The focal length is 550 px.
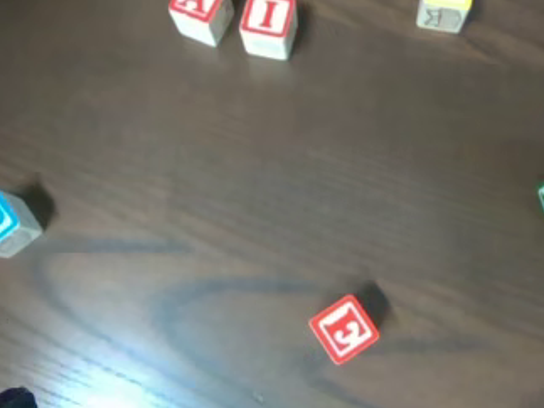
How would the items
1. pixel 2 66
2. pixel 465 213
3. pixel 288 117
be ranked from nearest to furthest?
pixel 465 213 < pixel 288 117 < pixel 2 66

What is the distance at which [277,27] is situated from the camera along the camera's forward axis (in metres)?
0.350

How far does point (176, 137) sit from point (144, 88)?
4.3 cm

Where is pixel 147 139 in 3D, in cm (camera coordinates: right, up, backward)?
(-8.3, 4.3, -37.6)

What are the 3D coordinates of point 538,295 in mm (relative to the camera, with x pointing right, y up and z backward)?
(165, -57, -328)

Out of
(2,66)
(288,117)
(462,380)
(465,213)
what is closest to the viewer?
(462,380)

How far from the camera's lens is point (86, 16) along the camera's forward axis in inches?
15.80

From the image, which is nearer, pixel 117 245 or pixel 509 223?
pixel 509 223

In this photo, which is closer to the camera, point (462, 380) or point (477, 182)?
point (462, 380)

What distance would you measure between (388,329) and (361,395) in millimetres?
43

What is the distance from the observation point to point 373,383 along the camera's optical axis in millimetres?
327

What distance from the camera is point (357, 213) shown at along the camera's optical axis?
1.150ft

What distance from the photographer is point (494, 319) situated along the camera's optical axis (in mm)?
328

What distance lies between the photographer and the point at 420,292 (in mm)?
336

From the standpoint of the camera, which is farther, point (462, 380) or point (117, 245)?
point (117, 245)

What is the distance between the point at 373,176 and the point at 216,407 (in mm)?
176

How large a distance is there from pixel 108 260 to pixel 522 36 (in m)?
0.314

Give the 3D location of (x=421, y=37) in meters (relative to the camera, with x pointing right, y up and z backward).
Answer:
(0.103, 0.113, -0.373)

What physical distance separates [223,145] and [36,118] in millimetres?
133

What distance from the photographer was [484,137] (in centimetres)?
35.3

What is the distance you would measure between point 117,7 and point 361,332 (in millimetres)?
283

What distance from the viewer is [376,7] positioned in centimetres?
38.1

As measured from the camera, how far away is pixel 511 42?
365mm
